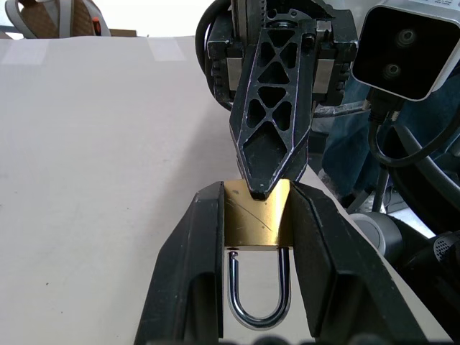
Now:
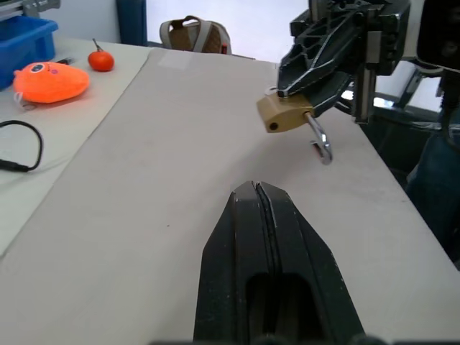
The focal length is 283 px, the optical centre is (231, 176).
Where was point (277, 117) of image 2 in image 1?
moved
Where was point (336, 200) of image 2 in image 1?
hidden
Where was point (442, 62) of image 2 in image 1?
moved
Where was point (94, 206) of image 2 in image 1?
out of view
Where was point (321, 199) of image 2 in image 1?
hidden
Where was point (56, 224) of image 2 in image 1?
out of view
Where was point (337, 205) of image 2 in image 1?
hidden
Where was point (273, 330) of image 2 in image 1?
on the gripper
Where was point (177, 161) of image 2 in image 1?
[47, 193]
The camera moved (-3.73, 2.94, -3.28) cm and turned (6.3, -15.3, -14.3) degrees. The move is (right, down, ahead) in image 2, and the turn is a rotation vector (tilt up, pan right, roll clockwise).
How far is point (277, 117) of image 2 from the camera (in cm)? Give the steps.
In image 1: it moved, so can't triangulate
Estimated depth ≈ 13.3 cm
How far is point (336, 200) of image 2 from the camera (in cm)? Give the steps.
In image 1: hidden, so can't triangulate
Estimated depth ≈ 30.0 cm
